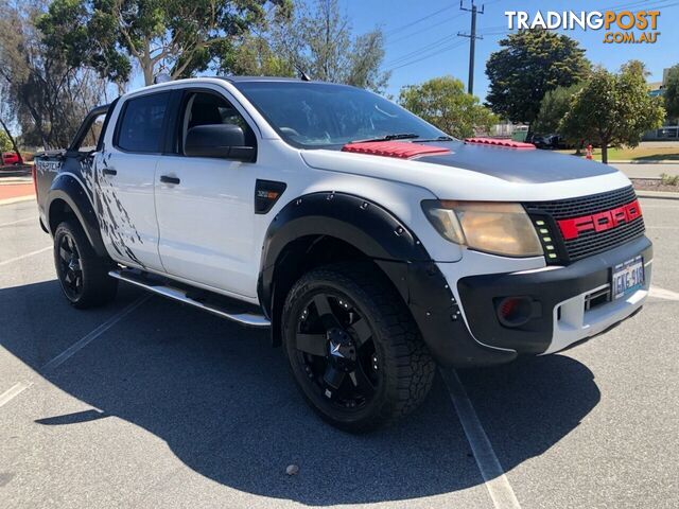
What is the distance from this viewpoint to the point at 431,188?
8.38ft

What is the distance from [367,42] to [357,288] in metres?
19.6

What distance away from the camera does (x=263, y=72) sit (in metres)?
20.6

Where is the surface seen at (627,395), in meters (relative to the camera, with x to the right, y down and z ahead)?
(1.64, 0.80, 3.31)

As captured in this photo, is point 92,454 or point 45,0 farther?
point 45,0

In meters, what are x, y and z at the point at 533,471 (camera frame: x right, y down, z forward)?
(0.87, 0.98, 2.62)

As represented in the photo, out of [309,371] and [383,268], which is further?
[309,371]

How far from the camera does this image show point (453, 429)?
3.02 m

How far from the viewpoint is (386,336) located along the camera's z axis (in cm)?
265

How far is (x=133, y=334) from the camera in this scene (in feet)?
15.3

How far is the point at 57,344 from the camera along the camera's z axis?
4488 millimetres

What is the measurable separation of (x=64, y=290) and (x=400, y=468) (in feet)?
13.3

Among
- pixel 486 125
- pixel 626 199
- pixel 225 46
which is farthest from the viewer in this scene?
pixel 225 46

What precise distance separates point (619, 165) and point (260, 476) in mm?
26358

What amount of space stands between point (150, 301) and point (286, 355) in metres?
2.87

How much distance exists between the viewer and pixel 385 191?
2.68m

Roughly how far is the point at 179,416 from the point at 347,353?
107cm

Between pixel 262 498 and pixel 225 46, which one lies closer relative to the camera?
pixel 262 498

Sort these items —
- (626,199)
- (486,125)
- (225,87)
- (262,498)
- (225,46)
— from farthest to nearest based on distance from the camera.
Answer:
(225,46) > (486,125) > (225,87) > (626,199) > (262,498)

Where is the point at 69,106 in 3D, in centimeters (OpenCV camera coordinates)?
(-1618, -887, 3481)

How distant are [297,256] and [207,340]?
1.66 meters

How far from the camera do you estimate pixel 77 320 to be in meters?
5.08

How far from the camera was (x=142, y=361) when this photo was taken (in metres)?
4.09
